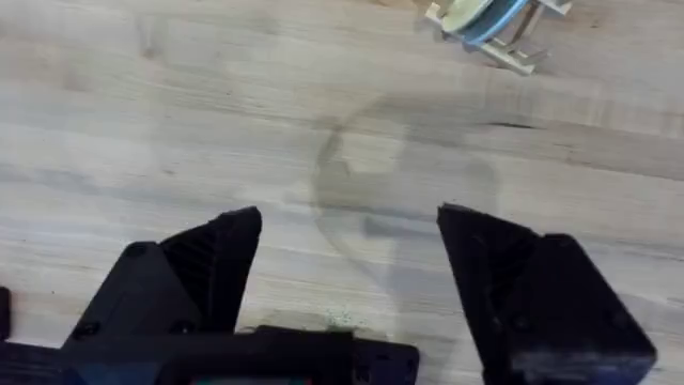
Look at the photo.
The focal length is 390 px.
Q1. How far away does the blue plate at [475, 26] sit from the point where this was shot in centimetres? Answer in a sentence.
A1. The blue plate at [475, 26] sits about 34.8 centimeters away.

